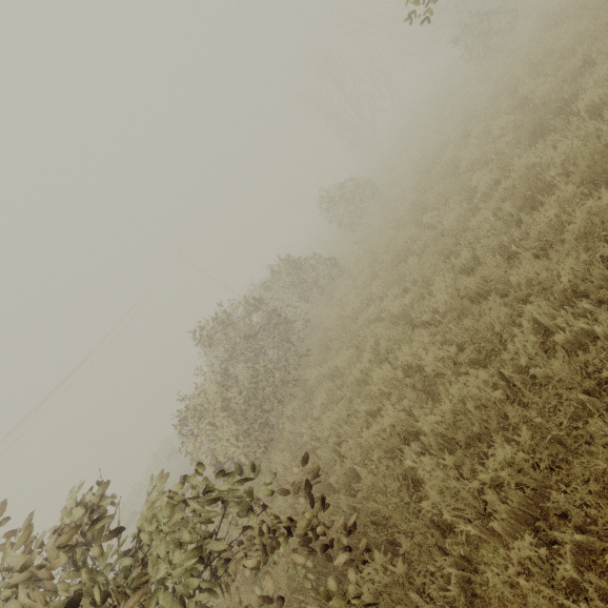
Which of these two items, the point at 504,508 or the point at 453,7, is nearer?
the point at 504,508

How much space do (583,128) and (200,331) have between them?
389 inches

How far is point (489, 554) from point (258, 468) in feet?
7.83

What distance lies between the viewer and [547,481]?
9.72 feet

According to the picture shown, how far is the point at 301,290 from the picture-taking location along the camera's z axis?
1421cm

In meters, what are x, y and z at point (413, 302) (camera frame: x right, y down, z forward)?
(2.21, -0.03, 6.87)

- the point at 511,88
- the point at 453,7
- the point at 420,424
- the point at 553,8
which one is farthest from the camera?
the point at 453,7

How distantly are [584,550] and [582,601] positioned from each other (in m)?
0.40

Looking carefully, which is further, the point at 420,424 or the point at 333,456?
the point at 333,456

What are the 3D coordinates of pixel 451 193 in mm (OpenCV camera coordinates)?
(3551, -2679, 8222)

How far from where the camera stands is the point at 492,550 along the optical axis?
3084mm

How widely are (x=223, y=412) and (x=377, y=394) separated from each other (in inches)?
184

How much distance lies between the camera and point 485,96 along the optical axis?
35.6 ft

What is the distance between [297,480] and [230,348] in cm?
608

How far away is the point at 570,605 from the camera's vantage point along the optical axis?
2.24m

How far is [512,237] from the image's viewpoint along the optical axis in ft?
17.7

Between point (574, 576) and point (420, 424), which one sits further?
point (420, 424)

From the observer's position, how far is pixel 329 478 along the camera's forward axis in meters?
6.09

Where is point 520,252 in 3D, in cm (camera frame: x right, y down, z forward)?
(327, -77, 520)

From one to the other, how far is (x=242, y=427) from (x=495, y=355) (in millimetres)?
6581

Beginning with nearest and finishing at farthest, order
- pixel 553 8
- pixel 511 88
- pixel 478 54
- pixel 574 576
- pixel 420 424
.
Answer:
pixel 574 576, pixel 420 424, pixel 511 88, pixel 553 8, pixel 478 54

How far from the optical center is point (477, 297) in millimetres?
5305

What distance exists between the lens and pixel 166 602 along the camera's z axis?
2481 millimetres
